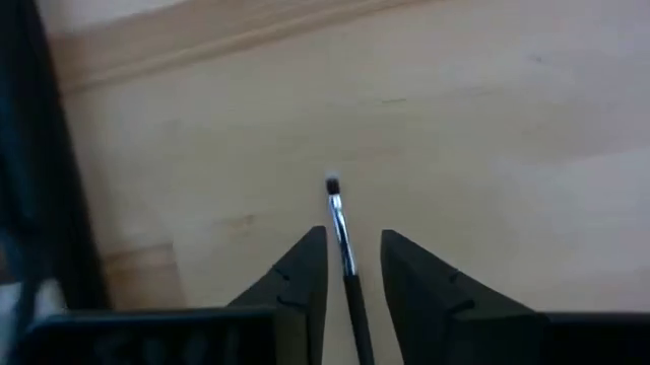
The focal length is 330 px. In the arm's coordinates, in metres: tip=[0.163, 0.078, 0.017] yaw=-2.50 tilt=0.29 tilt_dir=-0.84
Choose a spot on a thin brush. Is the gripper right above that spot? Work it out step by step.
Thin brush: pixel (345, 252)
Where the gripper would land: (354, 229)
Offset right in the picture ≈ -0.004 m
Offset up in the picture ≈ -0.010 m
Picture right, in the arm's axes = (cos(yaw), sin(yaw)) = (cos(-2.50), sin(-2.50)) = (-0.801, -0.598)
Picture up, in the arm's axes = (-sin(yaw), cos(yaw)) = (0.598, -0.801)
Move = offset right * picture right + offset up * picture up = -0.004 * (-0.801, -0.598) + (-0.010) * (0.598, -0.801) = (-0.003, 0.010) m
New position = tip + move = (0.163, 0.078) + (-0.003, 0.010) = (0.160, 0.088) m
Distance to move = sqrt((-0.003)^2 + 0.010^2) = 0.010 m
Lined up (within 0.02 m)? 0.010 < 0.02, so yes
